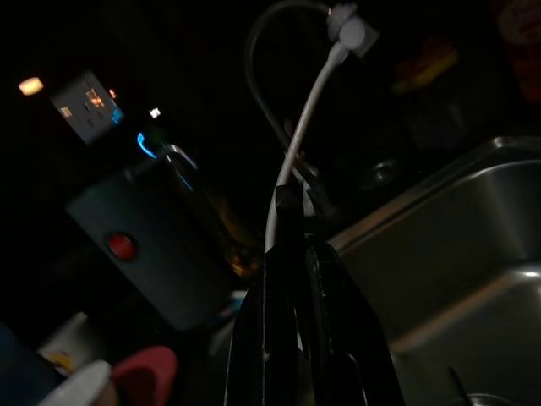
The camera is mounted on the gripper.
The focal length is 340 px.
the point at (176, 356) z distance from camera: 38.1 cm
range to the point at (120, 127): 53.8 cm
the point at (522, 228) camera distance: 42.8 cm
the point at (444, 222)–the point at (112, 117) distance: 51.3 cm
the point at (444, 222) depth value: 46.0 cm
